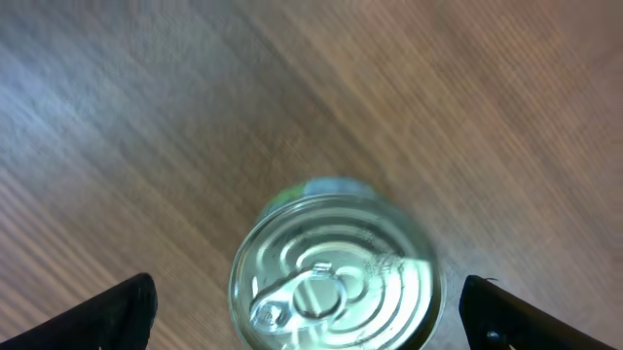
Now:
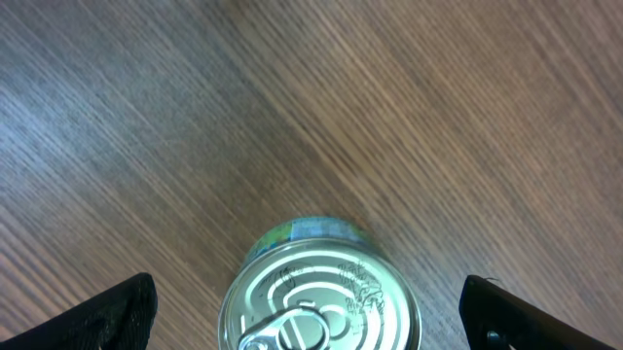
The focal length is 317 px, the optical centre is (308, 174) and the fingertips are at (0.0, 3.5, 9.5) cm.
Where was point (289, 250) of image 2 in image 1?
[303, 208]
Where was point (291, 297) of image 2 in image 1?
[306, 257]
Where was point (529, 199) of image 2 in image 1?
[563, 157]
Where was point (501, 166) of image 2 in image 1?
[534, 120]
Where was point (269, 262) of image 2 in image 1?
[281, 222]
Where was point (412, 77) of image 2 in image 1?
[439, 21]
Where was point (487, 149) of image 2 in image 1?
[519, 101]
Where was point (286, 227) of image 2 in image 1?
[300, 185]
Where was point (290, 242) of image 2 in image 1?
[304, 197]
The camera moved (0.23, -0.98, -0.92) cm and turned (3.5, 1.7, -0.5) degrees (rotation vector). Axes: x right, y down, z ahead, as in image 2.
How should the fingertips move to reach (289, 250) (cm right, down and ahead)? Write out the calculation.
Same point in image 1: (303, 208)
Lens distortion: small
Without the rotation = (303, 208) rotated by (-3.5, -1.7, 0.5) degrees = (293, 228)
Shift in y = 228 - 250 = -22 px
Pixels from centre = 228 - 174 = 54 px
Depth = (focal length * move down - pixels from centre * move ahead) / shift = (317 * (-0.98) - 54 * (-0.92)) / (-22) = (-310.66 - (-49.68)) / (-22) = -260.98 / (-22) = 11.9 cm
Right of the camera = (x - centre x) * depth / focal length = (289 - 308) * 11.9 / 317 = -0.7 cm
Down from the camera = (y - centre y) * depth / focal length = (250 - 174) * 11.9 / 317 = 2.9 cm
From the fingertips = (right, down, depth) - fingertips = (-0.7, 2.9, 11.9) - (0.0, 3.5, 9.5) = (-0.7, -0.6, 2.4) cm
Would the fingertips close on that exact spot? no
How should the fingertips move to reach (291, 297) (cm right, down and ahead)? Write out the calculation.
Same point in image 1: (306, 257)
Lens distortion: small
Without the rotation = (306, 257) rotated by (-3.5, -1.7, 0.5) degrees = (296, 278)
Shift in y = 278 - 297 = -19 px
Pixels from centre = 278 - 174 = 104 px
Depth = (focal length * move down - pixels from centre * move ahead) / shift = (317 * (-0.98) - 104 * (-0.92)) / (-19) = (-310.66 - (-95.68)) / (-19) = -214.98 / (-19) = 11.3 cm
Right of the camera = (x - centre x) * depth / focal length = (291 - 308) * 11.3 / 317 = -0.6 cm
Down from the camera = (y - centre y) * depth / focal length = (297 - 174) * 11.3 / 317 = 4.4 cm
From the fingertips = (right, down, depth) - fingertips = (-0.6, 4.4, 11.3) - (0.0, 3.5, 9.5) = (-0.6, 0.9, 1.8) cm
Would the fingertips close on that exact spot? maybe
